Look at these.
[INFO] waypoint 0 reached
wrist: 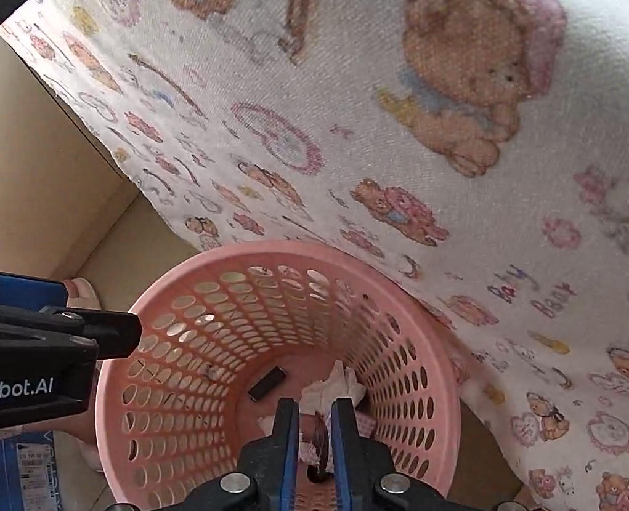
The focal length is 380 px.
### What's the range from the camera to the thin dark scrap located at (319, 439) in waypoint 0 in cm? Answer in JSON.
{"answer_cm": 38.3}

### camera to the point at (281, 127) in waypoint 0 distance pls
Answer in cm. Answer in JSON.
{"answer_cm": 10.9}

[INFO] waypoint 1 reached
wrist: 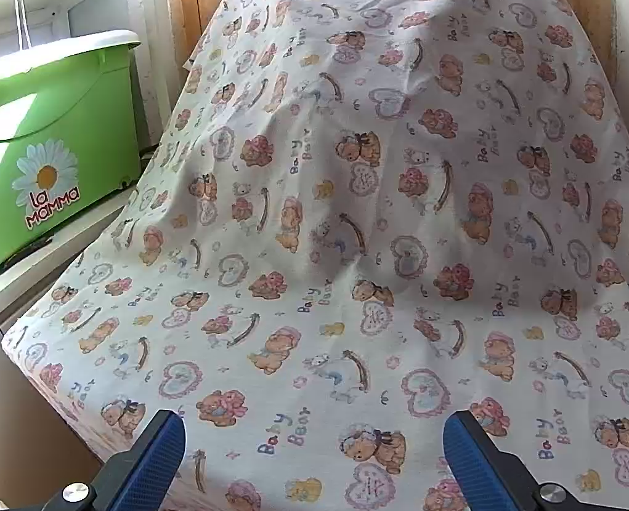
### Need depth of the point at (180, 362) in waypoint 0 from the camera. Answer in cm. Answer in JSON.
{"answer_cm": 31.2}

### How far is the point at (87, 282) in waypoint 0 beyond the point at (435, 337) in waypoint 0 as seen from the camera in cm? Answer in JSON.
{"answer_cm": 27.1}

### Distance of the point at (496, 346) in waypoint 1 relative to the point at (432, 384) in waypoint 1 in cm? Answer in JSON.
{"answer_cm": 7.0}

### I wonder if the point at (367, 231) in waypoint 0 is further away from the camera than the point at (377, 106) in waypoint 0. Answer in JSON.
{"answer": true}

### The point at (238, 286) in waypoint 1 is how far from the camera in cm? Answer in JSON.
{"answer_cm": 34.5}

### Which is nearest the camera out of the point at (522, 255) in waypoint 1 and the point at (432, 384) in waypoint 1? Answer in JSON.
{"answer": "point at (432, 384) in waypoint 1"}

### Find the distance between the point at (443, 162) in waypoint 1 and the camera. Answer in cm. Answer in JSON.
{"answer_cm": 28.1}

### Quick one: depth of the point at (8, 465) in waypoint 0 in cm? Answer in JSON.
{"answer_cm": 33.2}

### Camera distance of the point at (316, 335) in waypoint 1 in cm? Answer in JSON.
{"answer_cm": 28.0}

